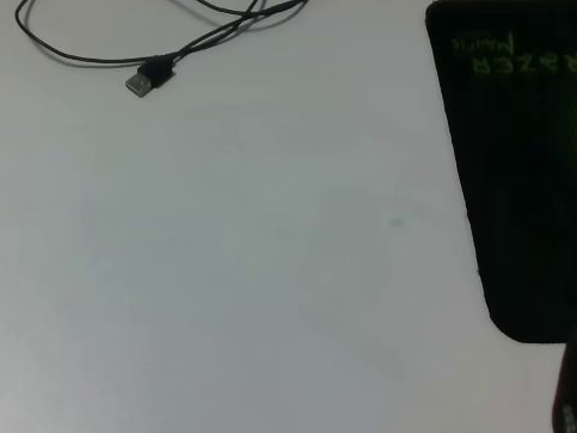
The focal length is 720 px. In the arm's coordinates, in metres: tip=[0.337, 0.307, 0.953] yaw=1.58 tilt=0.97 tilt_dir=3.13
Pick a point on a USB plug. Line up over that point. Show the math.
USB plug: at (148, 79)
Where the gripper would land: below the picture
Error right in the picture: about -0.045 m
Error up in the picture: about 0.275 m
Picture right, in the arm's axes = (cos(yaw), sin(yaw)) = (cos(1.58), sin(1.58)) = (-0.009, 1.000)
Picture up, in the arm's axes = (-sin(yaw), cos(yaw)) = (-1.000, -0.009)
Move = error right * picture right + error up * picture up = -0.045 * (-0.009, 1.000) + 0.275 * (-1.000, -0.009) = (-0.275, -0.047) m
New position = tip + move = (0.337, 0.307) + (-0.275, -0.047) = (0.062, 0.260) m
Distance to move = sqrt((-0.275)^2 + (-0.047)^2) = 0.279 m
Lined up to begin with (within 0.02 m)? 0.279 >= 0.02, so no
